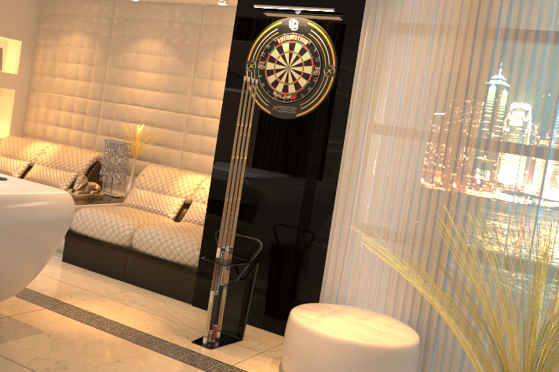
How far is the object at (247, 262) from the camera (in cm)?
428.7
